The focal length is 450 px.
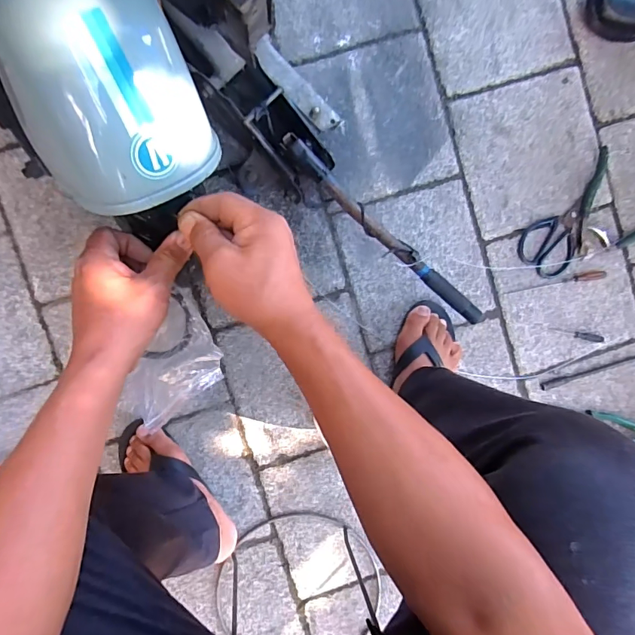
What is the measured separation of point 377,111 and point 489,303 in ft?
1.269

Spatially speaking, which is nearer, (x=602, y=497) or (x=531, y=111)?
(x=602, y=497)

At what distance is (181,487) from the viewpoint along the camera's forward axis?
0.630 metres

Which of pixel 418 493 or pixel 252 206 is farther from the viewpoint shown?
pixel 252 206

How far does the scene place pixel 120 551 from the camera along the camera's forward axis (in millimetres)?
413

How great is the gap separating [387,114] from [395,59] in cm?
9.5

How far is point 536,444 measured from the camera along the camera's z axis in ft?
1.096

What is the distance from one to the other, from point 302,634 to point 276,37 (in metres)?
1.024

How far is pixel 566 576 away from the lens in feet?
0.947

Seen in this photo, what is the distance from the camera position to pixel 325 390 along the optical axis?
1.101ft

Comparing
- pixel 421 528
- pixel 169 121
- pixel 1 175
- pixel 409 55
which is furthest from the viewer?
pixel 409 55

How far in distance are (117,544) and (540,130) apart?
2.924 feet

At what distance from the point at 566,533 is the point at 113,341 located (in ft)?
1.124

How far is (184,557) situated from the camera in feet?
1.850

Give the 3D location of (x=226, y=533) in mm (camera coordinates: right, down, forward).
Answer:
(-145, 342, 678)

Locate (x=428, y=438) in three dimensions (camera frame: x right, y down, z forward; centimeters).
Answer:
(7.5, 8.4, 31.0)

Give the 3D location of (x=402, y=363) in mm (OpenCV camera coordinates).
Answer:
(138, 79, 754)

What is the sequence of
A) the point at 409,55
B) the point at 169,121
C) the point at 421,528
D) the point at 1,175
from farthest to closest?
the point at 409,55 → the point at 1,175 → the point at 169,121 → the point at 421,528

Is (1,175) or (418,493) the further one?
(1,175)

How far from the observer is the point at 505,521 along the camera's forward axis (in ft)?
0.944

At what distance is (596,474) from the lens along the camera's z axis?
0.300 meters

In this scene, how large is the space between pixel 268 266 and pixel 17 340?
0.569 meters

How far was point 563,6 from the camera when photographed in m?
0.822
